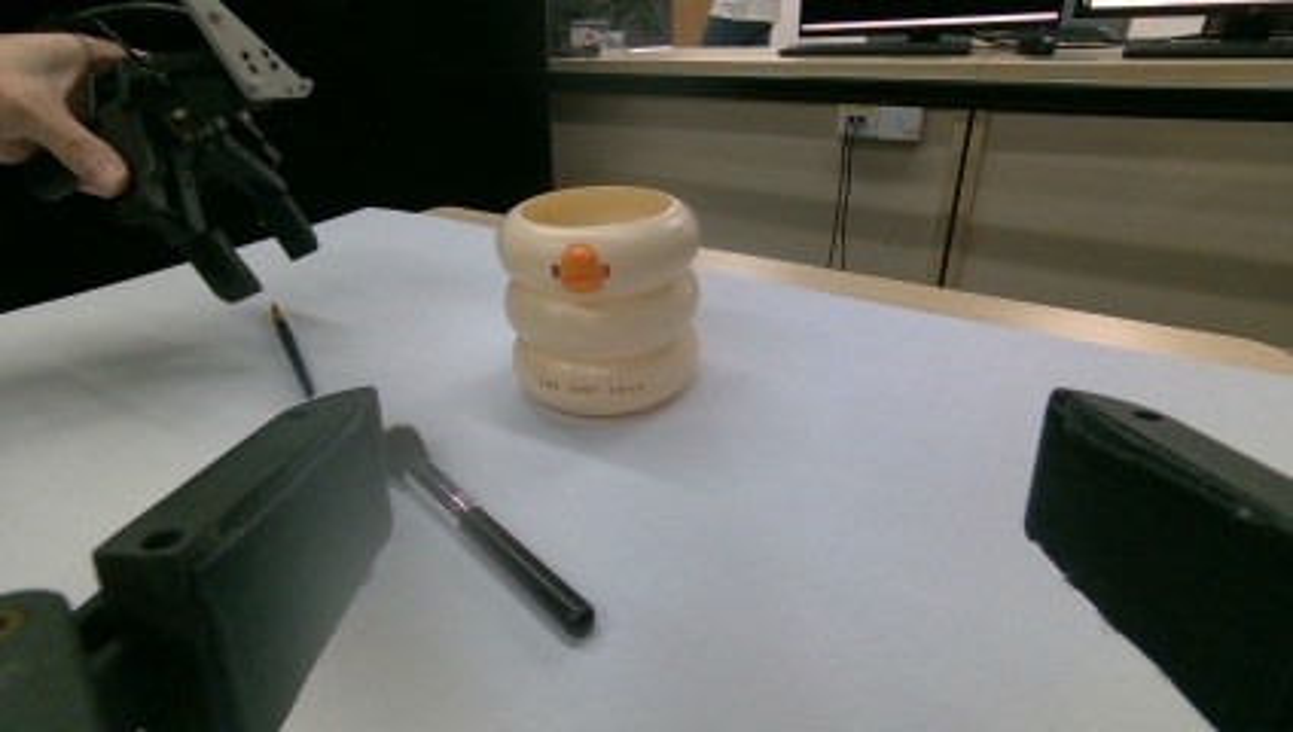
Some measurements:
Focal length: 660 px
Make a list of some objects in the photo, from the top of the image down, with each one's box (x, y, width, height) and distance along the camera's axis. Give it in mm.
1. white wall socket: [836, 104, 88, 39]; 1418 mm
2. cream duck cup: [497, 186, 201, 229]; 301 mm
3. black pen: [384, 424, 211, 213]; 298 mm

